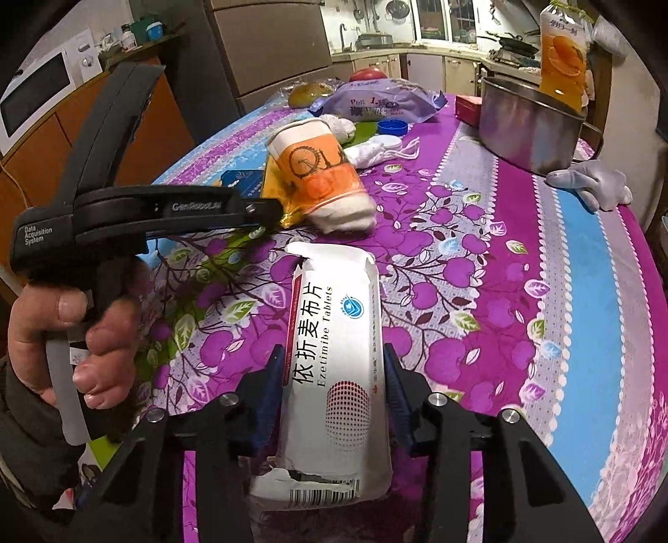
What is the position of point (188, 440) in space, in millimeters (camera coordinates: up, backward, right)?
(-50, -61, -46)

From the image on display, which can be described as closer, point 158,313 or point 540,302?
point 540,302

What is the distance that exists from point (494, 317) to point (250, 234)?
7.42 inches

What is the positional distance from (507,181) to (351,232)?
17.3cm

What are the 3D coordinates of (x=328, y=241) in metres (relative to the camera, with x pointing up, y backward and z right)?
(0.031, -0.181, -0.003)

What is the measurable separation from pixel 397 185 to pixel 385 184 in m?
0.011

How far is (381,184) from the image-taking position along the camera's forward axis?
21.3 centimetres

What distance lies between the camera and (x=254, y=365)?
13.5 centimetres

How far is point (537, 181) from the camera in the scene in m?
0.194

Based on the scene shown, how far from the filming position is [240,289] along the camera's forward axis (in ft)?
0.557

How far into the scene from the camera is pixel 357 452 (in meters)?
0.083

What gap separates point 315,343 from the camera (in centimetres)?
11.1

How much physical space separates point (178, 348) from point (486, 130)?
378 mm

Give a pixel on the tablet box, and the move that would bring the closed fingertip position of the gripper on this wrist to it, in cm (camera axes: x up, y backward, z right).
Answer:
(334, 334), offset (1.4, 1.5, 0.0)

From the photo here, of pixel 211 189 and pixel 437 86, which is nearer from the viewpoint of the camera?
pixel 211 189

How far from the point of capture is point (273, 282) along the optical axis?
0.168m

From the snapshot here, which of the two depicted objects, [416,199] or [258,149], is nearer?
[416,199]

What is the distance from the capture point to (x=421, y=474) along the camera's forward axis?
3.49 inches

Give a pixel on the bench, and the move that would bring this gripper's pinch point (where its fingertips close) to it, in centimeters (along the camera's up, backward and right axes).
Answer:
(522, 272), offset (4.5, -0.9, 12.6)
